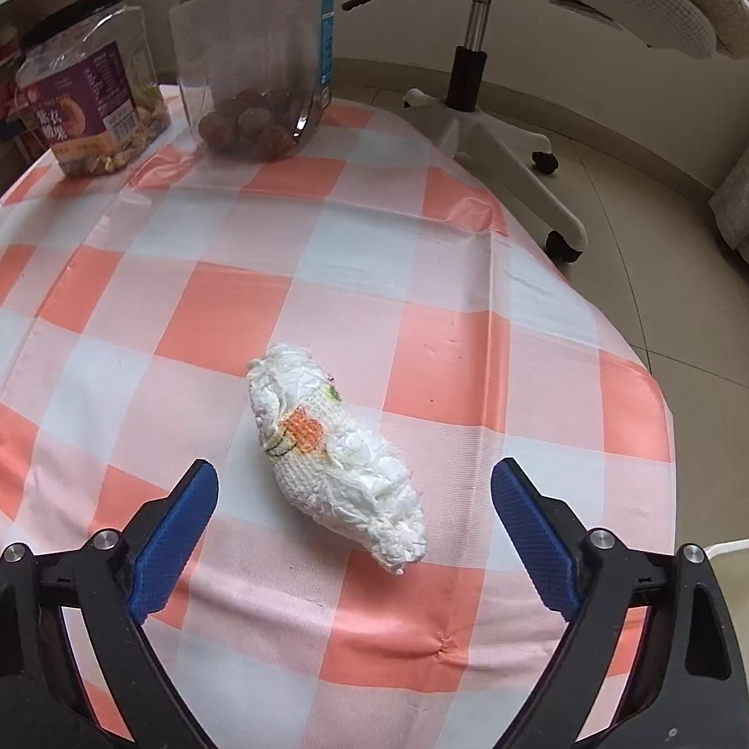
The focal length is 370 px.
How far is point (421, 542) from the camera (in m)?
0.107
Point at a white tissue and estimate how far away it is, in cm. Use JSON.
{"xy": [334, 467], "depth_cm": 11.1}
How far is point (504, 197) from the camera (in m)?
0.610
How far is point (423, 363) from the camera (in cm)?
15.9
